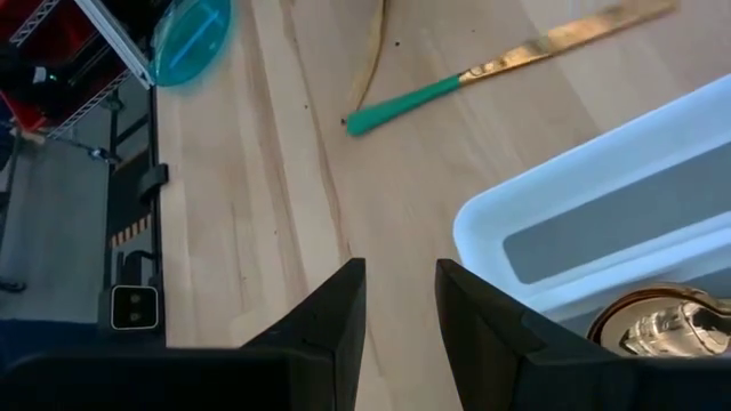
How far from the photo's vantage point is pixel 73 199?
2509mm

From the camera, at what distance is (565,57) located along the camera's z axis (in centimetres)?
24.3

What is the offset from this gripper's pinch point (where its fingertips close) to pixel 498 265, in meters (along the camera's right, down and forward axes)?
(0.070, 0.017, 0.117)

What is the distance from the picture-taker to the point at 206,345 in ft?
1.121

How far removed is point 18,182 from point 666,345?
4.238 meters

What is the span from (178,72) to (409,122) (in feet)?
1.142

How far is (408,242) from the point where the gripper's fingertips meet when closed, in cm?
15.9

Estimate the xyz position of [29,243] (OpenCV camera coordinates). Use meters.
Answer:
(-2.481, 0.265, 2.689)

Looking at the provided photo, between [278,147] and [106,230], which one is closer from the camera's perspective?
[278,147]

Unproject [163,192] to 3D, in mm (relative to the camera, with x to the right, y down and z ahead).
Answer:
(-241, -18, 437)

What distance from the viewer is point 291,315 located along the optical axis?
2.70 inches

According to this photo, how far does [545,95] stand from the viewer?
0.800 ft

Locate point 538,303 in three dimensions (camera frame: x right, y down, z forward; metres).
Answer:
(0.093, 0.052, 0.200)

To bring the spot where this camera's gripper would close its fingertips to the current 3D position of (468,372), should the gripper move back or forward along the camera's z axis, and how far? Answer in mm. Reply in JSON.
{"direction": "back", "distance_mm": 29}

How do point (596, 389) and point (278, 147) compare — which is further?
point (278, 147)

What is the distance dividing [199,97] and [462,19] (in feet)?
1.045

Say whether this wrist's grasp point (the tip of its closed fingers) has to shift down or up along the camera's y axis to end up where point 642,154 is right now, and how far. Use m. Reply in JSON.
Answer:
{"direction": "up", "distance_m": 0.046}

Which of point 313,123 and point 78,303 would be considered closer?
point 313,123

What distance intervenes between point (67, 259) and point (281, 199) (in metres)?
2.734

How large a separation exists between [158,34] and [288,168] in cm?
35.3

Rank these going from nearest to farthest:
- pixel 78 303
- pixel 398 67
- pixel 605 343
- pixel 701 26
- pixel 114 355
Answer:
1. pixel 114 355
2. pixel 605 343
3. pixel 701 26
4. pixel 398 67
5. pixel 78 303

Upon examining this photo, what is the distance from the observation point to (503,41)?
0.267 metres

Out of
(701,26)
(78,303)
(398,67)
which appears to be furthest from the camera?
(78,303)

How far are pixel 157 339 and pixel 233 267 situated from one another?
0.113 meters

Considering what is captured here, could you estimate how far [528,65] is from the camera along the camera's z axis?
254 millimetres

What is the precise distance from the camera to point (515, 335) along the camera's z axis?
6.3cm

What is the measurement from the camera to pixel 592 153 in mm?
182
